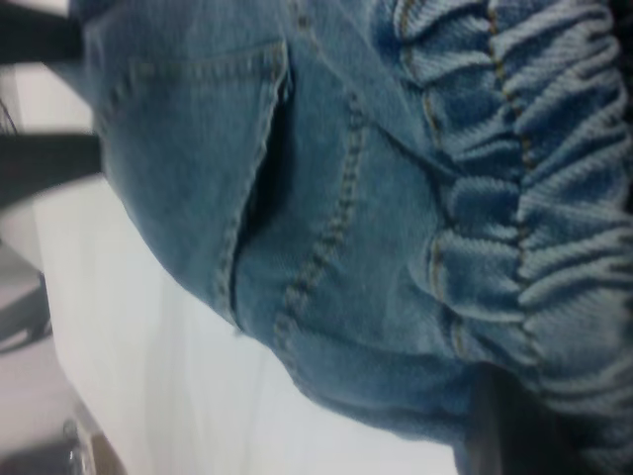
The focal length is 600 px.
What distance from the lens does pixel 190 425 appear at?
0.480 m

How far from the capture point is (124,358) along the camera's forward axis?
0.608m

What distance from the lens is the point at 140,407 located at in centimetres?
58.2

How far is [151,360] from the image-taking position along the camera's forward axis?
539 mm

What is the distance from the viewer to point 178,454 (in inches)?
20.07
